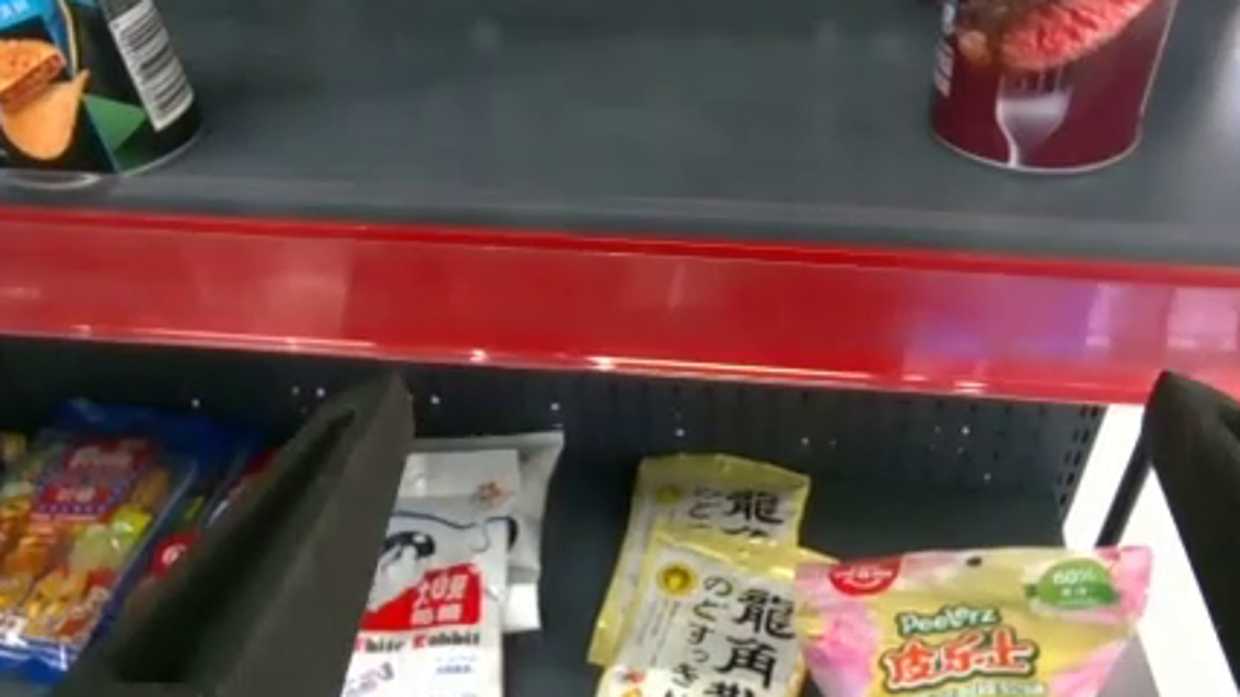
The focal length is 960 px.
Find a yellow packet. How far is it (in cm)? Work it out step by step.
Location: (707, 675)
Edges: (628, 639), (798, 690)
Apparent span = sqrt((798 - 628)**2 + (690 - 639)**2) = 177 px
Physical span ~ 11.7 cm
Distance from the camera = focal length * physical span / apparent span = 960 * 11.7 / 177 = 63.5 cm
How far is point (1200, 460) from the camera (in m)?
0.110
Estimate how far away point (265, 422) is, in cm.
80.0
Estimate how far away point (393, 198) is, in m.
0.287
